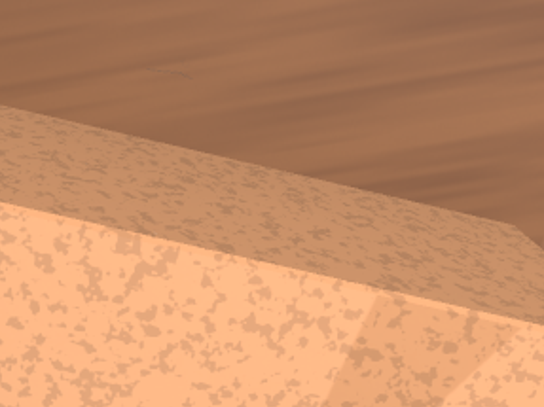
Measured from the camera, is pixel (169, 70) farther than the box seen at (107, 381)? Answer yes or no.
Answer:
yes
Measured from the camera, is pixel (541, 377) farther than pixel (281, 67)? Answer yes or no.
Answer:
no
distance from camera to pixel (256, 93) in centimeters? Round it.
Answer:
17cm
